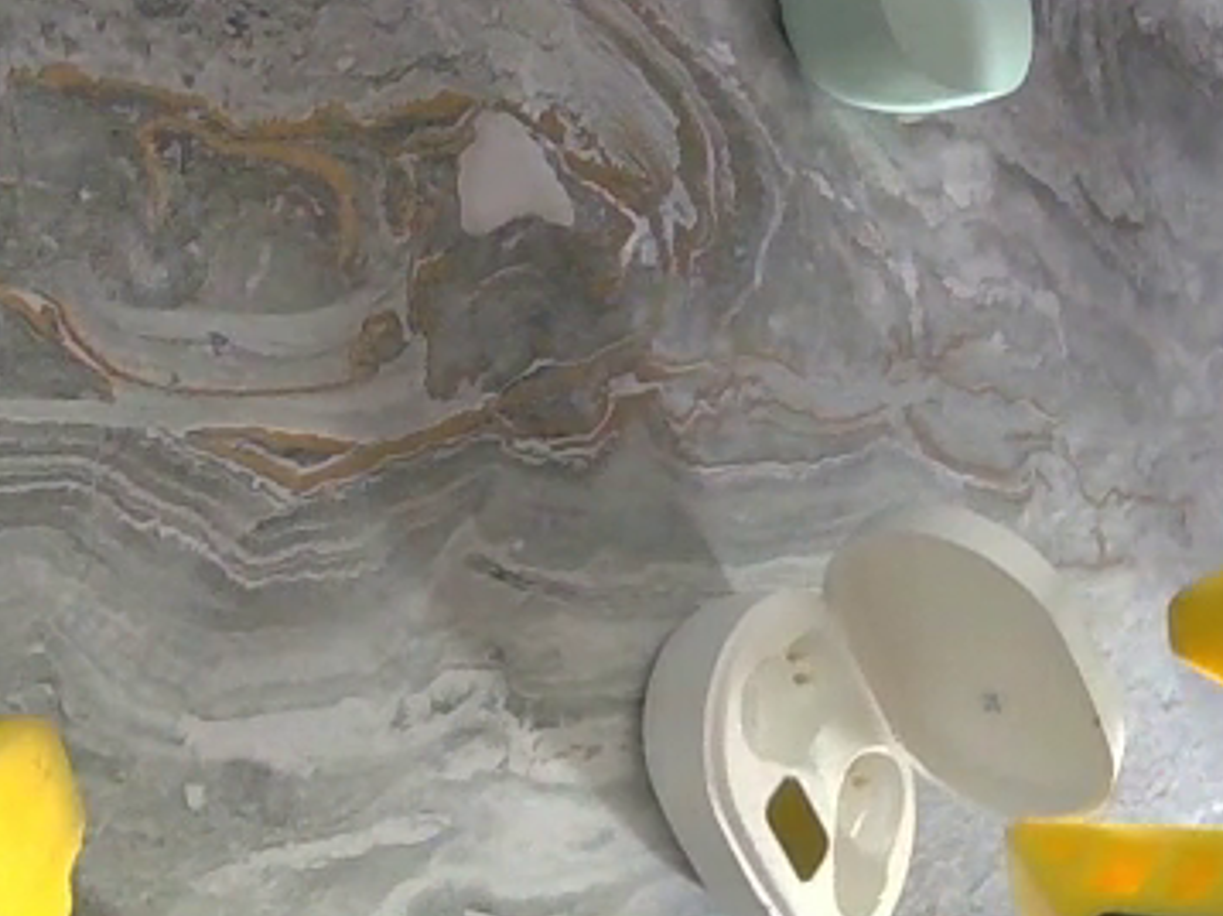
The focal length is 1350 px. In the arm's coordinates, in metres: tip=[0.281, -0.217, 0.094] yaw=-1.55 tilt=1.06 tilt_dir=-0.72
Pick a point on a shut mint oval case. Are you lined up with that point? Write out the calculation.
Shut mint oval case: at (907, 1)
Where the gripper would land if lowered vertically: (160, 724)
Error right in the picture ≈ 0.110 m
Error up in the picture ≈ 0.118 m
Picture right, in the arm's axes = (cos(yaw), sin(yaw)) = (cos(-1.55), sin(-1.55)) = (0.021, -1.000)
Picture up, in the arm's axes = (-sin(yaw), cos(yaw)) = (1.000, 0.021)
Move = error right * picture right + error up * picture up = 0.110 * (0.021, -1.000) + 0.118 * (1.000, 0.021) = (0.120, -0.108) m
New position = tip + move = (0.281, -0.217) + (0.120, -0.108) = (0.401, -0.325) m
Distance to move = sqrt(0.120^2 + (-0.108)^2) = 0.161 m
Lined up (within 0.02 m)? 0.161 >= 0.02, so no
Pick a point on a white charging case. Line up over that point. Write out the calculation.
White charging case: at (811, 801)
Where the gripper would land if lowered vertically: (160, 724)
Error right in the picture ≈ 0.093 m
Error up in the picture ≈ -0.014 m
Picture right, in the arm's axes = (cos(yaw), sin(yaw)) = (cos(-1.55), sin(-1.55)) = (0.021, -1.000)
Picture up, in the arm's axes = (-sin(yaw), cos(yaw)) = (1.000, 0.021)
Move = error right * picture right + error up * picture up = 0.093 * (0.021, -1.000) + (-0.014) * (1.000, 0.021) = (-0.012, -0.093) m
New position = tip + move = (0.281, -0.217) + (-0.012, -0.093) = (0.269, -0.310) m
Distance to move = sqrt((-0.012)^2 + (-0.093)^2) = 0.094 m
Lined up already (within 0.02 m)? 0.094 >= 0.02, so no
